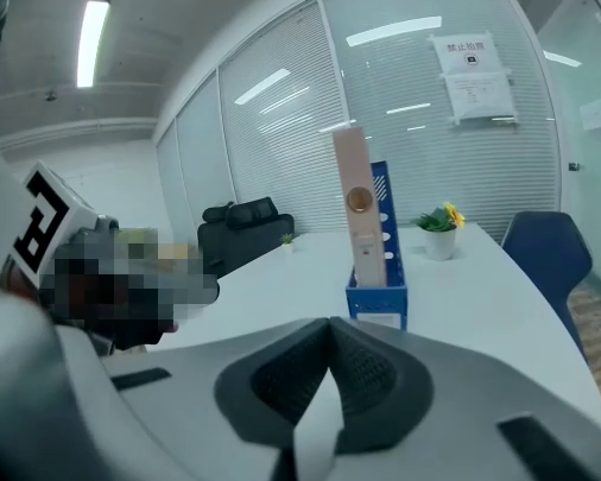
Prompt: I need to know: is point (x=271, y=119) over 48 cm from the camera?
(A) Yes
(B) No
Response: (A) Yes

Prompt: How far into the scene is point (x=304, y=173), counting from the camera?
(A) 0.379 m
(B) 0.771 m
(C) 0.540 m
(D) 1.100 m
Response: (D) 1.100 m

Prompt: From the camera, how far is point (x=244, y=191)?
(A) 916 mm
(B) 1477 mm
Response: (B) 1477 mm

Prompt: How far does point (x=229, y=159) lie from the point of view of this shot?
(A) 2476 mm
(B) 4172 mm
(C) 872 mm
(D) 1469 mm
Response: (D) 1469 mm

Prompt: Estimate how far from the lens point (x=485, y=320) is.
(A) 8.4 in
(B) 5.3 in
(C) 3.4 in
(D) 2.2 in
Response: (A) 8.4 in

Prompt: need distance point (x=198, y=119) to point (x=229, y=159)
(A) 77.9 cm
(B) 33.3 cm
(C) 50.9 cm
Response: (A) 77.9 cm

